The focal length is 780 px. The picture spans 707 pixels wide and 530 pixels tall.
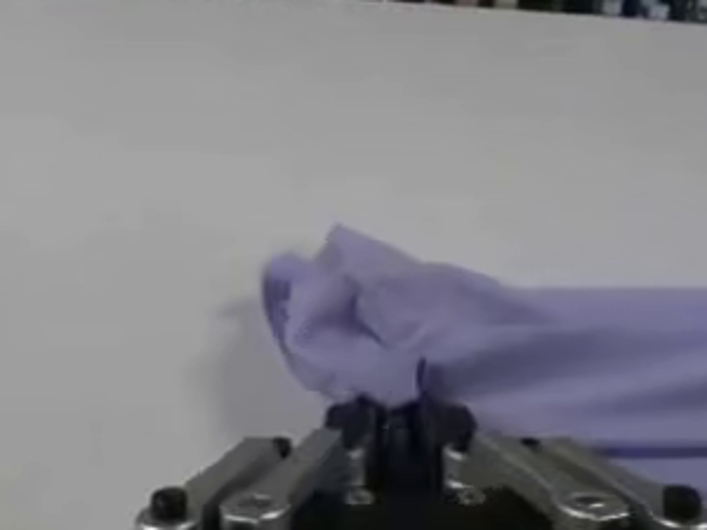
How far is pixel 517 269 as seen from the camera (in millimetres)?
317

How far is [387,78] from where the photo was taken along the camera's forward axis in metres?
0.459

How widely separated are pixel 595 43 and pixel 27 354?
0.418 meters

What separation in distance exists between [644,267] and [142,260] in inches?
8.09

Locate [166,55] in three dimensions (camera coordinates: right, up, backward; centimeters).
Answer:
(-11.6, 13.0, -47.5)

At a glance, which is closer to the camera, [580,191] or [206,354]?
[206,354]

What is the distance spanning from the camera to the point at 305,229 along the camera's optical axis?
0.333 metres

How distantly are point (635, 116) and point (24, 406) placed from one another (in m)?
0.348

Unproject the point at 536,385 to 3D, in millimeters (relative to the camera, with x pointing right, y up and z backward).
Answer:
(63, -41, -269)

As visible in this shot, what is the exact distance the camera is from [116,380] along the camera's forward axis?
259mm

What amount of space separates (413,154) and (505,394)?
0.155 m

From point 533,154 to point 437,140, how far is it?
5.0 cm

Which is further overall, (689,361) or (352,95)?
(352,95)

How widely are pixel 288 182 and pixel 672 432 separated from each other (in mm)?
196

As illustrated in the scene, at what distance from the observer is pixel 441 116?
1.395 ft

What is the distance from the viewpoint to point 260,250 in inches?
12.59

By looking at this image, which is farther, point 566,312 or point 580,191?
point 580,191

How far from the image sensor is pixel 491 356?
0.899 feet

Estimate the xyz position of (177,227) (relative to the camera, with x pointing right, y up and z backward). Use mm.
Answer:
(-75, 16, -331)

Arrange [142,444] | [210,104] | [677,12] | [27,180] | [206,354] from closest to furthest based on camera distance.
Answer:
1. [142,444]
2. [206,354]
3. [27,180]
4. [210,104]
5. [677,12]

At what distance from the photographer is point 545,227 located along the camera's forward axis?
1.126 ft

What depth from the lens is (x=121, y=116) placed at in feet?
1.344

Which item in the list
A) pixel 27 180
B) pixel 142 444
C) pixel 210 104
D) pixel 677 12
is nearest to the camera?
pixel 142 444
